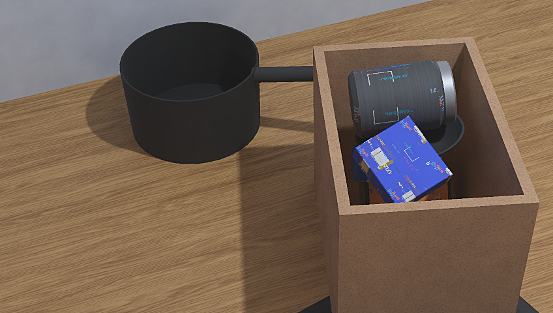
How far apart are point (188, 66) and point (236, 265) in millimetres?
399

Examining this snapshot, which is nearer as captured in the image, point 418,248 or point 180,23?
point 418,248

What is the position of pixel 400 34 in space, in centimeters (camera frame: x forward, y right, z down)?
(152.9, 21.0, -20.8)

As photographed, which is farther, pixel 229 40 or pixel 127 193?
pixel 229 40

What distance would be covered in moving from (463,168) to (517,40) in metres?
0.428

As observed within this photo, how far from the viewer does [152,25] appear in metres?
1.433

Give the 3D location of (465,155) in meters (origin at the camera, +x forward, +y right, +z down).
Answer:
(1.146, 0.241, -0.001)

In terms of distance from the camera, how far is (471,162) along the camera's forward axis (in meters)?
1.117

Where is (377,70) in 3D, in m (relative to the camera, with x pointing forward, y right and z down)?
(1.054, 0.118, -0.101)

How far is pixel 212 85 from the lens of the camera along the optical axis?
1.429 meters

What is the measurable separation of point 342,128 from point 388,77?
165 millimetres

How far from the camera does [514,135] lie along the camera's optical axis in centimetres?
131.6

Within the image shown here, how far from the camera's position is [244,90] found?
1.254 metres

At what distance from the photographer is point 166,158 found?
1.294m

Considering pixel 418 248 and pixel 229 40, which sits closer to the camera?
pixel 418 248

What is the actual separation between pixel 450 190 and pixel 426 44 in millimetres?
188

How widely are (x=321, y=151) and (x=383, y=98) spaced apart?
4.01 inches

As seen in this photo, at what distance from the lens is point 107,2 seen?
4.528 ft

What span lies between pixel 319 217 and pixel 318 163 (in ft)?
0.266

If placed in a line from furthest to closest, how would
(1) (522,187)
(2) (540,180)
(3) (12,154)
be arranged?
(3) (12,154) > (2) (540,180) > (1) (522,187)

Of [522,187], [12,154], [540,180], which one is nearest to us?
[522,187]

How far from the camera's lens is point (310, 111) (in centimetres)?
137.5

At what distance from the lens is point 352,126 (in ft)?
3.904
